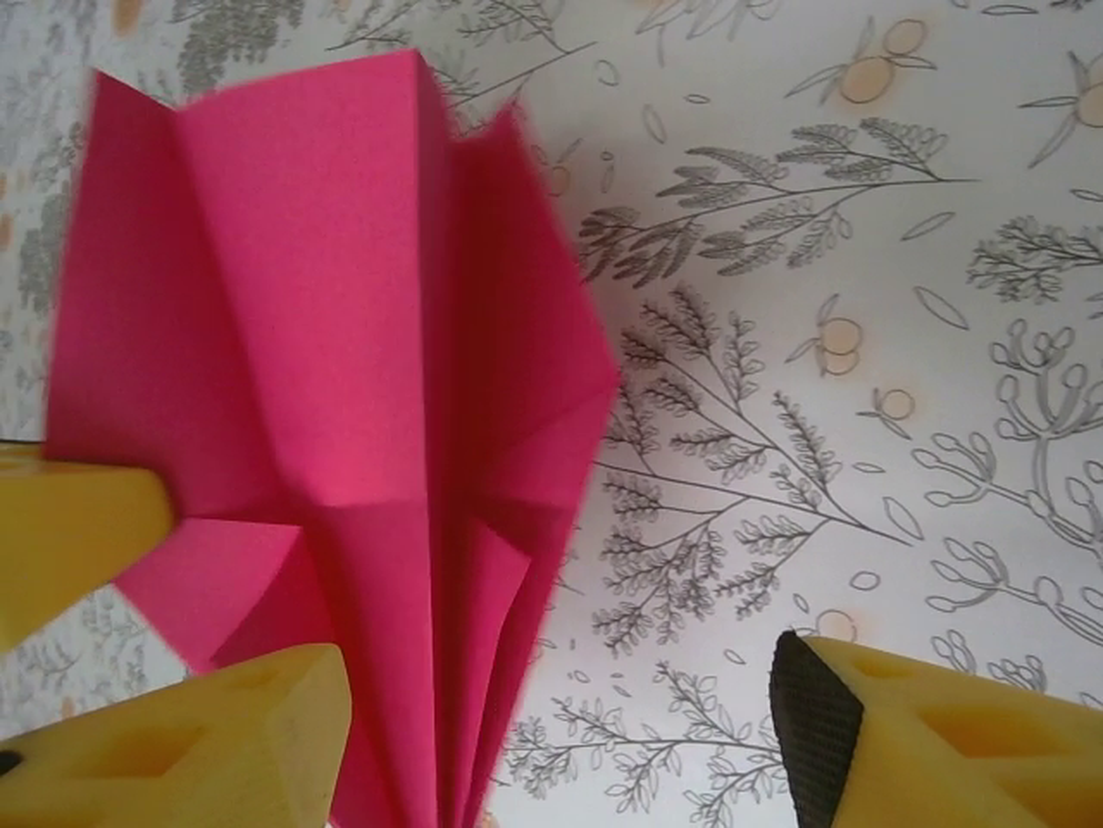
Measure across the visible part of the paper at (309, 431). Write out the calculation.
Real span ≈ 11.1 cm
Endpoints: (48, 403), (587, 462)
Span in the image = √((587 - 48)² + (462 - 403)²) = 542 px
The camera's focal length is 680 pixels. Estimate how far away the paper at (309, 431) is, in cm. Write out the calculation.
Depth = focal length × real span / span in the image = 680 × 11.1 / 542 = 13.9 cm
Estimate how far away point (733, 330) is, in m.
0.18
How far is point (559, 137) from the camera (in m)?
0.21
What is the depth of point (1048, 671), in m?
0.14
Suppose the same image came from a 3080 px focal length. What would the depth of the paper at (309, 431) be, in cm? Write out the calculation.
Depth = focal length × real span / span in the image = 3080 × 11.1 / 542 = 63.1 cm
